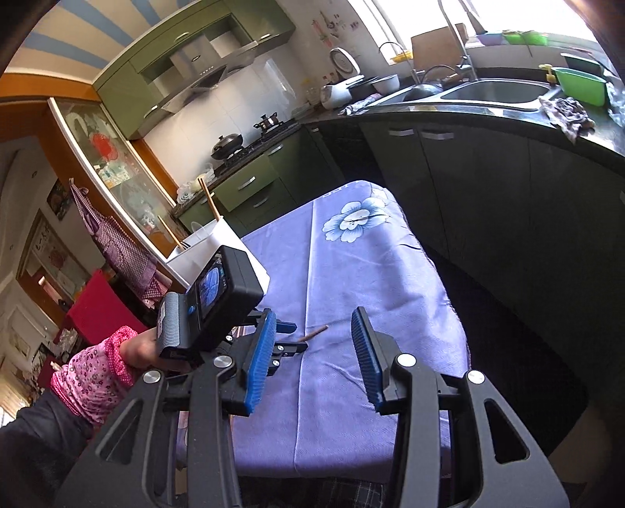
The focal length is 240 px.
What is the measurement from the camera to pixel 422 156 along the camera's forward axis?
713mm

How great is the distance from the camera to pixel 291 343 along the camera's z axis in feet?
0.947

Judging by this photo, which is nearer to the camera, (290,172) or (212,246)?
(212,246)

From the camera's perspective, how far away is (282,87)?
6.440 feet

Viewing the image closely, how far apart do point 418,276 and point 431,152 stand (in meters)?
0.562

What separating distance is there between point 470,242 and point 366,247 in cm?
60.7

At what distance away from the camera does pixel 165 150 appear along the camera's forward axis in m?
1.909

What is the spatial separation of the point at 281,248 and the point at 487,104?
0.638 metres

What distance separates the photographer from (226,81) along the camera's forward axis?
1.772 m

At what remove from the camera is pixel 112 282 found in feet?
5.620

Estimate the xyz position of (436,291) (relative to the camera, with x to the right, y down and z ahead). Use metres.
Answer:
(0.158, 0.042, 0.271)

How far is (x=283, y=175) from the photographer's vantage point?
1855 mm

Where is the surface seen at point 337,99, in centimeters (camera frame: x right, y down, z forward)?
(17.0, -100.9, 128.3)

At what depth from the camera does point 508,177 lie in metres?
0.408

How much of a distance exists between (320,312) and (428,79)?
3.882 ft

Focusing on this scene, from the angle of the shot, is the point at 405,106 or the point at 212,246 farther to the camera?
the point at 405,106

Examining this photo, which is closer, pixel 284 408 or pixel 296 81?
pixel 284 408
